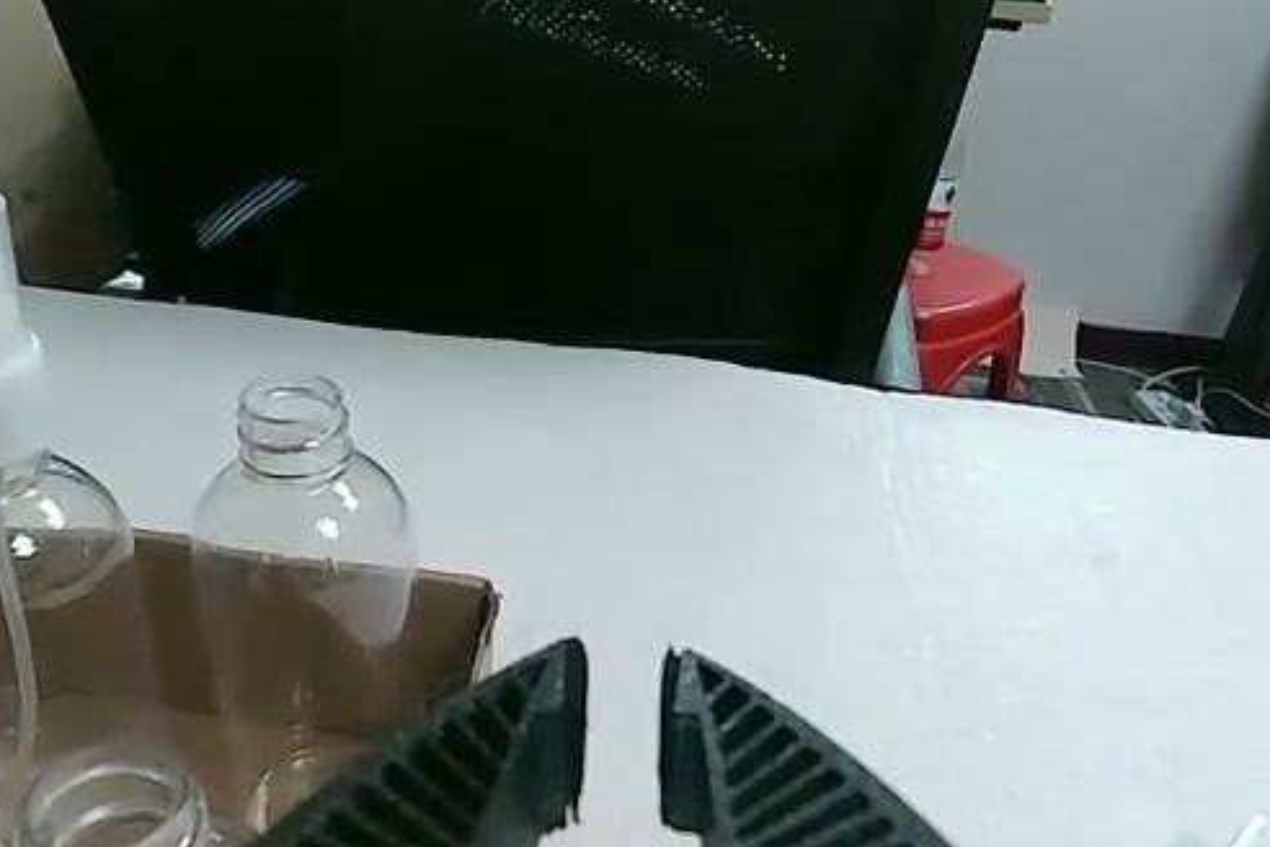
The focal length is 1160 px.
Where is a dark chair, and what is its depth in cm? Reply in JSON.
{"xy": [582, 107], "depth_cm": 58.5}
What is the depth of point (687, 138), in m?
0.588
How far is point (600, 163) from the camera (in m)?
0.606
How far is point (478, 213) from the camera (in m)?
0.635
